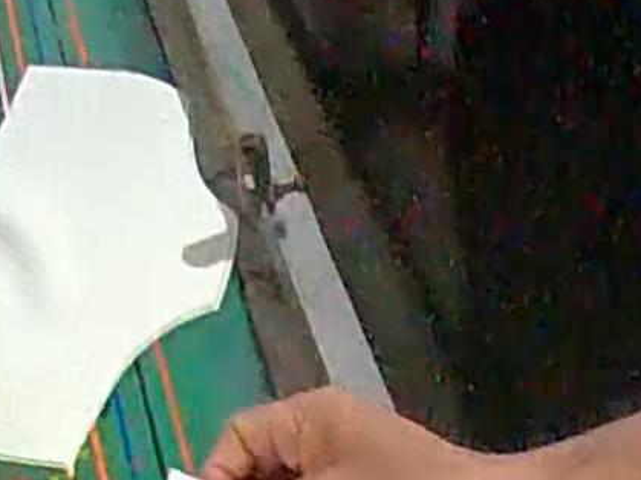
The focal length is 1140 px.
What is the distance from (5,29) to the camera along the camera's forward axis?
0.850 metres

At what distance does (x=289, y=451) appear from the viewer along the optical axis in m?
0.476

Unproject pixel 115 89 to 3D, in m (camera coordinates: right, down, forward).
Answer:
(-0.150, -0.110, 0.841)

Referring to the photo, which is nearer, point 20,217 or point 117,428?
point 117,428

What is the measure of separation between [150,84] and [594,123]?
0.336 m

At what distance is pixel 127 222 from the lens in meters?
0.748

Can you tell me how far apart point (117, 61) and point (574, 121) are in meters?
0.356

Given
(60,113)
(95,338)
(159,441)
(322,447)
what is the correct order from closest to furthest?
(322,447)
(159,441)
(95,338)
(60,113)

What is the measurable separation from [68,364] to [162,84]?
0.247 metres

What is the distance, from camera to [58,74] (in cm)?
84.6

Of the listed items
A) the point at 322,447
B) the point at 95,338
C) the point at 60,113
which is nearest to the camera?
the point at 322,447

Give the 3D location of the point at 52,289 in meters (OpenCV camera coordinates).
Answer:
(-0.169, 0.031, 0.723)

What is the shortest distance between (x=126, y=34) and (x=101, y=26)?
3.9 cm

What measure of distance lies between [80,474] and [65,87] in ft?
1.070

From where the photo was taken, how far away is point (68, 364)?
685 millimetres

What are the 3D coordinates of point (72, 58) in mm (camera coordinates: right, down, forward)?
(-186, -136, 864)

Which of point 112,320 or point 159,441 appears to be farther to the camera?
point 112,320

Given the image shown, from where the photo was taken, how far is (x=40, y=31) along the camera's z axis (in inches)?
33.84

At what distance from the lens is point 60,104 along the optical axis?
2.687ft

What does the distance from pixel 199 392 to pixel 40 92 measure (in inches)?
10.30

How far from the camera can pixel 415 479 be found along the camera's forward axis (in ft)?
1.515

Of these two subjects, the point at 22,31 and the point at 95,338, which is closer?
the point at 95,338

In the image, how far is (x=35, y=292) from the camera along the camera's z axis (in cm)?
71.7
